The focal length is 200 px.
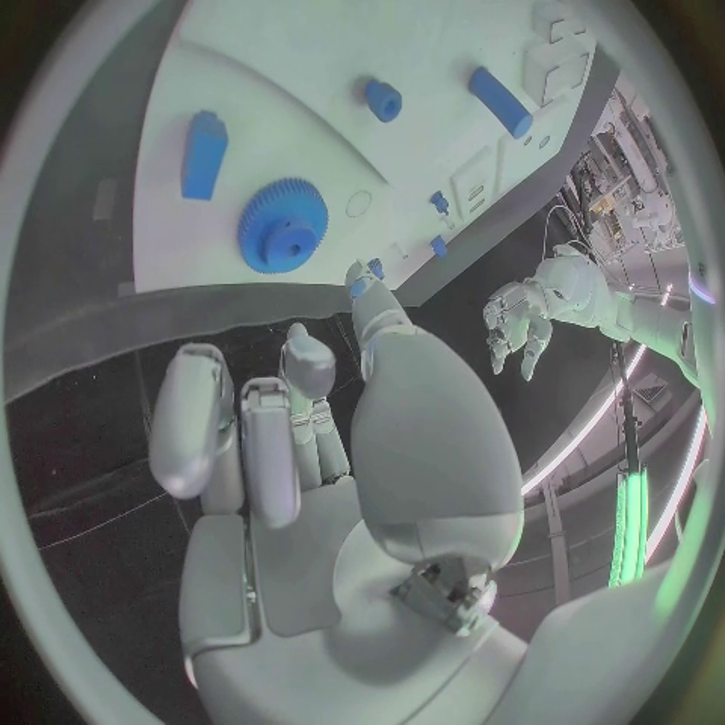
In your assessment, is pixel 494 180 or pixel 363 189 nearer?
pixel 363 189

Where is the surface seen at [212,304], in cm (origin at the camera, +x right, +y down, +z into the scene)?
(-11.9, -3.9, 14.1)

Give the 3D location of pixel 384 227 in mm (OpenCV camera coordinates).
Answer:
(29, -111, 189)

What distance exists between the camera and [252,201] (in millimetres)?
91

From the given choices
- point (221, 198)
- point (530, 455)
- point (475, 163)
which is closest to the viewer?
point (221, 198)

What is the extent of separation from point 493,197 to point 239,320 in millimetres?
372

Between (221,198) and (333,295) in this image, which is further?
(333,295)

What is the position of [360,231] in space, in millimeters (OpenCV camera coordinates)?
(4, -98, 177)

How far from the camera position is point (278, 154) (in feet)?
0.257

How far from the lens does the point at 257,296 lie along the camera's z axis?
0.175 metres

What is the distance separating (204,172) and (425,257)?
1.140 ft

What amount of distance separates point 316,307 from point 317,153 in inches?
7.44

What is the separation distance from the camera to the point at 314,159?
3.62 inches

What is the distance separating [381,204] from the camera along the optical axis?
157 mm

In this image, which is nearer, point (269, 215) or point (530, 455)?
point (269, 215)

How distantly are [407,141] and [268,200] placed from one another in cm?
8.8

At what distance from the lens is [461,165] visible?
0.149 meters

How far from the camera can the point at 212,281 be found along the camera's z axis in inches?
4.76

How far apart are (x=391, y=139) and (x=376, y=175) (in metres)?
0.037

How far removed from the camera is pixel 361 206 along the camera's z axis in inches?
5.80

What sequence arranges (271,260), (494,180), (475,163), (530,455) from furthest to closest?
(530,455) > (494,180) > (475,163) > (271,260)

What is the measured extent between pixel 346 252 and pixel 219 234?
12.6cm

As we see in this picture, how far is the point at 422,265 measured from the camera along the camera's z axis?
356mm
